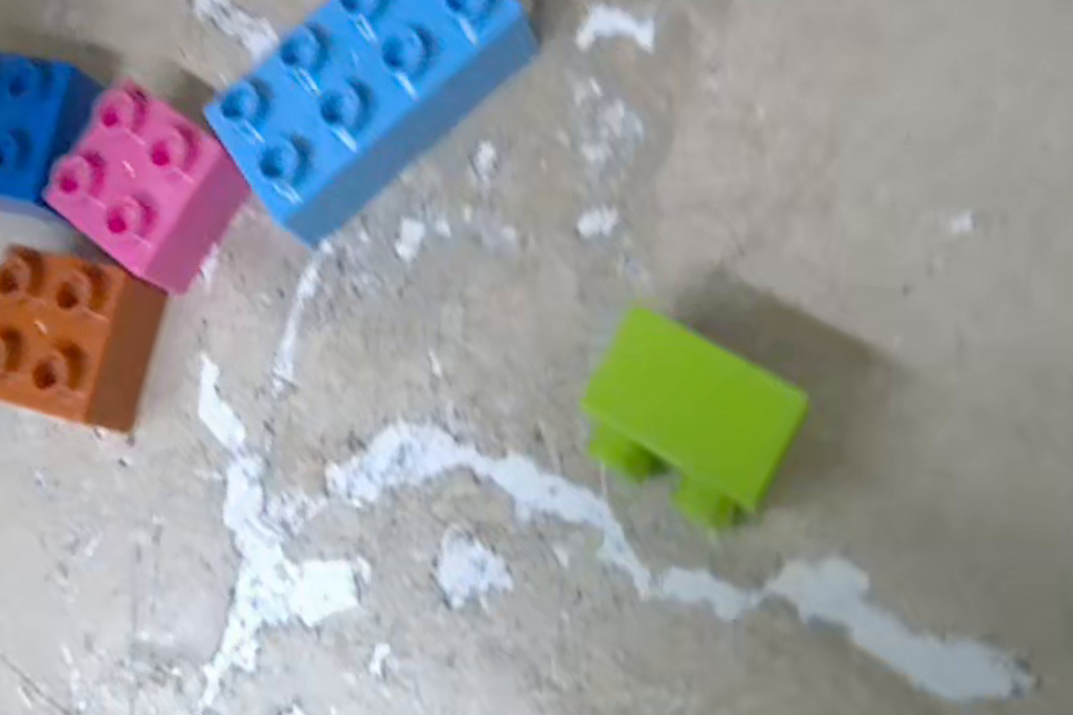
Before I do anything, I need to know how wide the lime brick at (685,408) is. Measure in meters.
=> Looks like 0.022 m.
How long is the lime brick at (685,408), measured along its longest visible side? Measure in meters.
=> Roughly 0.031 m at its longest.
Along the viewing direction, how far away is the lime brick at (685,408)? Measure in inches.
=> 6.9 in from the camera.
